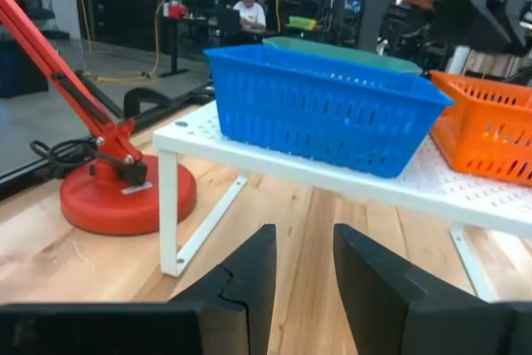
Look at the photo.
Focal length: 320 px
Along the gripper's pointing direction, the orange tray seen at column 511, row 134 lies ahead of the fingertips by 11.9 cm.
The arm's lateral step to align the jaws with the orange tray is 14.9 cm right.
